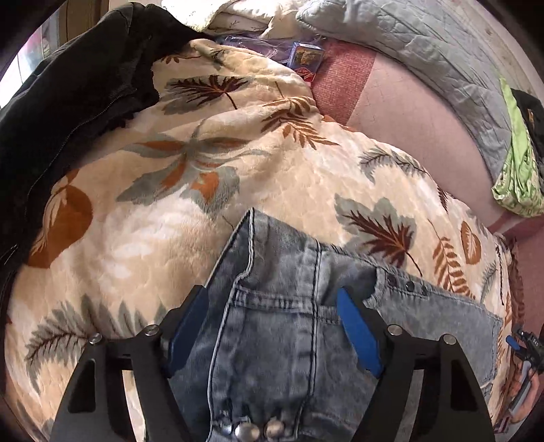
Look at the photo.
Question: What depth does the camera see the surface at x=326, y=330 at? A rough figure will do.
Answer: The camera is 14 centimetres from the surface at x=326, y=330.

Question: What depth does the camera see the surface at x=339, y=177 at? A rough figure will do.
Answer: The camera is 26 centimetres from the surface at x=339, y=177.

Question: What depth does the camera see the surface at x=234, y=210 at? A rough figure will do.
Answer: The camera is 18 centimetres from the surface at x=234, y=210.

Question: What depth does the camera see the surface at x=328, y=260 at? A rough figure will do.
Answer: The camera is 18 centimetres from the surface at x=328, y=260.

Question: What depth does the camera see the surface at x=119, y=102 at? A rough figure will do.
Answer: The camera is 18 centimetres from the surface at x=119, y=102.

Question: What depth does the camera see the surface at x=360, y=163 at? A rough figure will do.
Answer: The camera is 29 centimetres from the surface at x=360, y=163.

